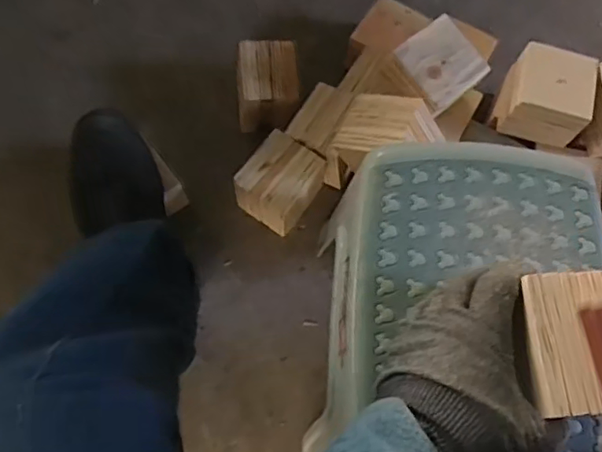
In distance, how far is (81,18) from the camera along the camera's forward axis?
104.6 cm

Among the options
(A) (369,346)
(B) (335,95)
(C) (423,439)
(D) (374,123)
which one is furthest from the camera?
(B) (335,95)

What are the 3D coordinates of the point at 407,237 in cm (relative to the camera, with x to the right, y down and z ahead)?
(9.1, 1.0, 49.2)

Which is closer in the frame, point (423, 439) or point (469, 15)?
point (423, 439)

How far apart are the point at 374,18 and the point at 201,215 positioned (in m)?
0.384

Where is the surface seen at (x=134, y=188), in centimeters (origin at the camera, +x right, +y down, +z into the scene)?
(-20.7, -4.7, 72.8)

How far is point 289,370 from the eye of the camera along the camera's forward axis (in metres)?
0.776

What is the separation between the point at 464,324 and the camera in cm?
37.9

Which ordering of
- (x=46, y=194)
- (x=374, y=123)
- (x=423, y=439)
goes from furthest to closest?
(x=46, y=194) → (x=374, y=123) → (x=423, y=439)

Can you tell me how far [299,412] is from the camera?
2.487 feet

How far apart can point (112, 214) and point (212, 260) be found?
0.522ft

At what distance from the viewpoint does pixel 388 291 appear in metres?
0.478

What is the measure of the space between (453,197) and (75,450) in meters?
0.355

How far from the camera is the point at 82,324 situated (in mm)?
402

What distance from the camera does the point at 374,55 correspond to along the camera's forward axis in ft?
2.649

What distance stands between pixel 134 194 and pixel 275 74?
253 mm

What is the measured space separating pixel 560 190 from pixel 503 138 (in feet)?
0.982

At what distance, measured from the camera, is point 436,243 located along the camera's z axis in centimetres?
49.0

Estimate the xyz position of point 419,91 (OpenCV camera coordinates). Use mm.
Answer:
(146, -166, 710)

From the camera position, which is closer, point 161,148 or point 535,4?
point 161,148

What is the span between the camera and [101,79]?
906 mm

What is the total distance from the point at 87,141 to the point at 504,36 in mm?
687
